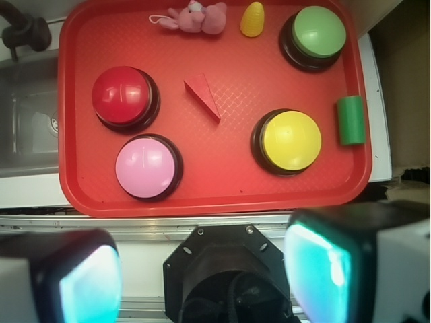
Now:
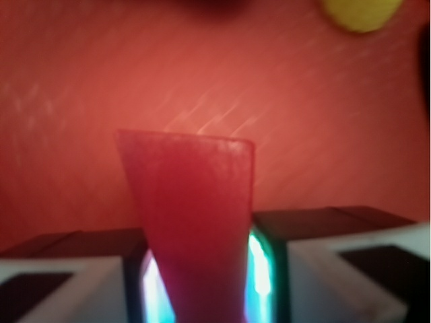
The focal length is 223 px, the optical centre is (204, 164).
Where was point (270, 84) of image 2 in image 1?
[230, 55]
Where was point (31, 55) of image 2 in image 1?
[167, 55]
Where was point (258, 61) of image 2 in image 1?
[226, 49]
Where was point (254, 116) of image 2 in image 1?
[227, 63]
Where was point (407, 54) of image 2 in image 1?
[273, 38]
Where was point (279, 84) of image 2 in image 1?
[233, 54]
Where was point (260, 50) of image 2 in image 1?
[227, 46]
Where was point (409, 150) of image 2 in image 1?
[276, 66]
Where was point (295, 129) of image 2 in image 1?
[238, 65]
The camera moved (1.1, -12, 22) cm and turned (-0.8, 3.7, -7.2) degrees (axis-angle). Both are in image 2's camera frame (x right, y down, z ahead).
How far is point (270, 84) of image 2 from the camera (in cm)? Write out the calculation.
In image 1: (230, 55)
Lens distortion: small
Corrected for the turn = (230, 55) rotated by (0.8, -3.7, 7.2) degrees = (229, 55)
Disparity in x = 229 - 270 = -41 px
Pixels from centre = 229 - 204 = 25 px
Depth = (focal length * move right - pixels from centre * move ahead) / disparity = (223 * 1.1 - 25 * 22) / (-41) = (245.3 - 550) / (-41) = -304.7 / (-41) = 7.4 cm
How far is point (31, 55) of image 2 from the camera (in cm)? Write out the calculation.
In image 1: (167, 55)
Lens distortion: too large to triangulate
Estimated depth ~ 7.2 cm
